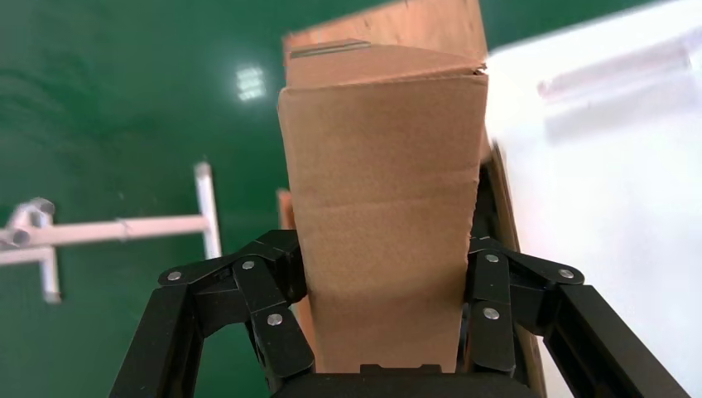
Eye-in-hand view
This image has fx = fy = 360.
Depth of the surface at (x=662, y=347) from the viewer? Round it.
21 inches
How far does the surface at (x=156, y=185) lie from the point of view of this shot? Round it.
29 inches
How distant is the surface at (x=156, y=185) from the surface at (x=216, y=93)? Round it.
9 inches
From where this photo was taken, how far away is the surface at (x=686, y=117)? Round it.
19 inches
